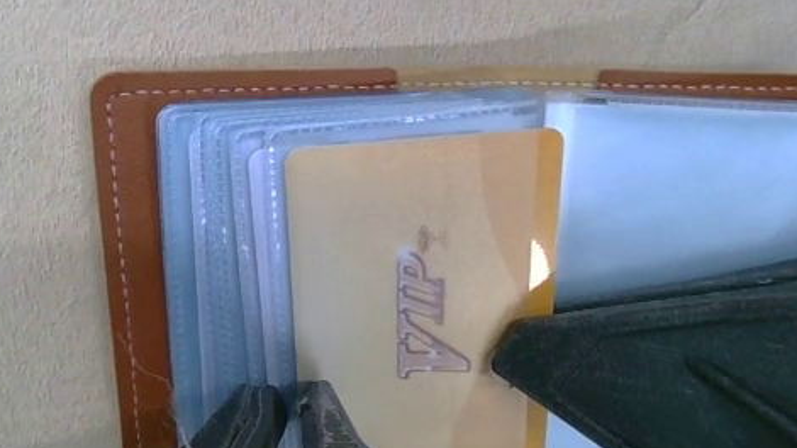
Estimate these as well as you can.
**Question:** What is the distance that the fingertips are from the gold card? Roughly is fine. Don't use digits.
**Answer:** two inches

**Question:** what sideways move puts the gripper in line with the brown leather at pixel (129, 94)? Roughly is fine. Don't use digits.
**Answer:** one inch to the left

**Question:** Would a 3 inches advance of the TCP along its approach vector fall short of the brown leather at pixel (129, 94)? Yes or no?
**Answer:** no

